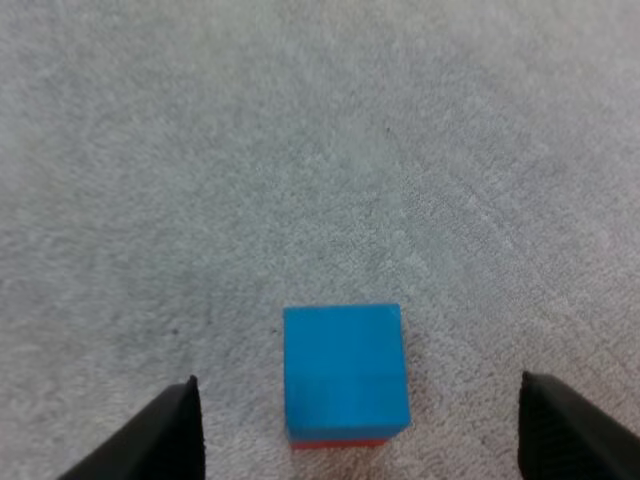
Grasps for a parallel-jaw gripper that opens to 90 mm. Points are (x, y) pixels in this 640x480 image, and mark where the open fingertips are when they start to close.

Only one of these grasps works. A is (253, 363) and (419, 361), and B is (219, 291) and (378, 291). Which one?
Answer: A

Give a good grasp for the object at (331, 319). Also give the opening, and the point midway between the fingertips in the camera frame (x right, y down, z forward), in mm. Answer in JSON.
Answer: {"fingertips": [[253, 386], [421, 382]], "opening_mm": 62, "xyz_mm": [4, 49, 222]}

